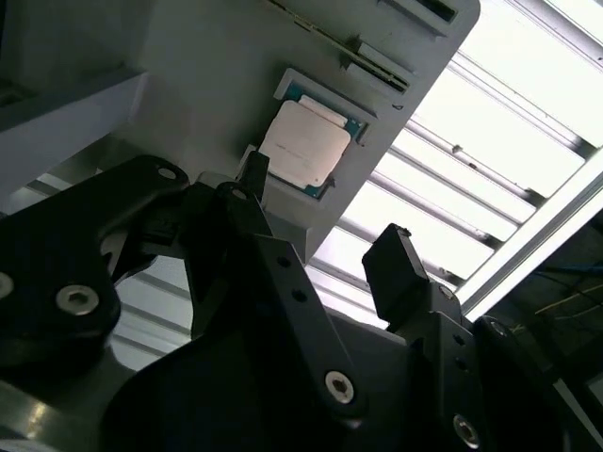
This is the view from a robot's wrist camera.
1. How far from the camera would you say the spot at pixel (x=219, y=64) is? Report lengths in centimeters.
~20 cm
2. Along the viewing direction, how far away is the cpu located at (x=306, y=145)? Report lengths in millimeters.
~210 mm
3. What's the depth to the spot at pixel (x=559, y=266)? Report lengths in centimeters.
~124 cm
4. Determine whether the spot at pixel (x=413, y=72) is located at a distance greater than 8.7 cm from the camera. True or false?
True
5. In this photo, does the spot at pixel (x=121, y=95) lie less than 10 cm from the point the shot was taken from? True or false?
False
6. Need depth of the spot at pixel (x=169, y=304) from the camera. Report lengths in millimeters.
~304 mm
